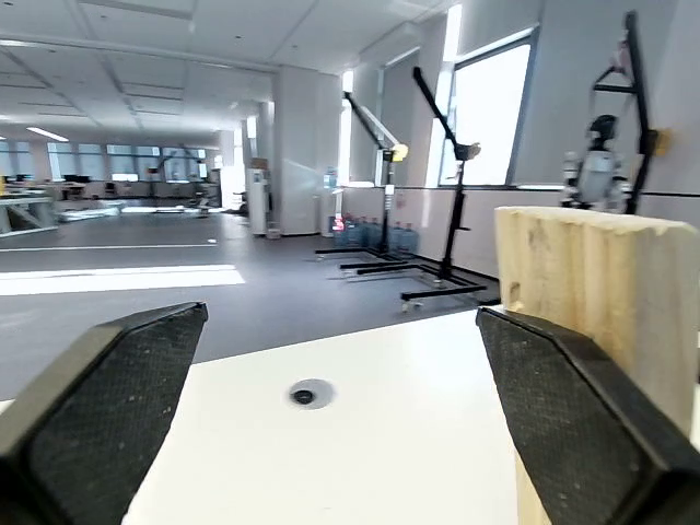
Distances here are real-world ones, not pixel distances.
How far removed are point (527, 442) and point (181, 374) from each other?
8.6 centimetres

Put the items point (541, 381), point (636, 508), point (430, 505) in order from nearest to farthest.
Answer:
point (636, 508), point (541, 381), point (430, 505)

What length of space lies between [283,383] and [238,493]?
148 millimetres

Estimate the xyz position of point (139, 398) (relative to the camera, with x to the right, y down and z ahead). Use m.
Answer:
(-0.043, 0.023, 0.068)

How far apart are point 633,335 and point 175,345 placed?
100 mm

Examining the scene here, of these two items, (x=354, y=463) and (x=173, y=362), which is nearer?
(x=173, y=362)

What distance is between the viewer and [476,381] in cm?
42.3

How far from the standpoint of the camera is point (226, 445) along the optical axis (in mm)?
316

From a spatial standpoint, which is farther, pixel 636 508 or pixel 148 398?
pixel 148 398

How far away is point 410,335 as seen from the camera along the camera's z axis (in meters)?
0.543

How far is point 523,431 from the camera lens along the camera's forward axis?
7.5 cm

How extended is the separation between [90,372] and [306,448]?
29.4 cm

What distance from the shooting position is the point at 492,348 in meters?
0.088

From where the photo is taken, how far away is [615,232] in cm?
6.2

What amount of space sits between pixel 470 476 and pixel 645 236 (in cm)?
29.1

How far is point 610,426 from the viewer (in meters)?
0.050

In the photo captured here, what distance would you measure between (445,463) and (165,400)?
28.8 centimetres

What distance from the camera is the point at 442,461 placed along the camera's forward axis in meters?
0.304

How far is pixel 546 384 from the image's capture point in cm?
6.6

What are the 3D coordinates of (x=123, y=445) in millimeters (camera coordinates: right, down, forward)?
(-43, 30, 63)

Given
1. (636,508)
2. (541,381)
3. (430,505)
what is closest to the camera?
(636,508)

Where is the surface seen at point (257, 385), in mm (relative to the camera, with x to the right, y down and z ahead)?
(-112, 120, 404)
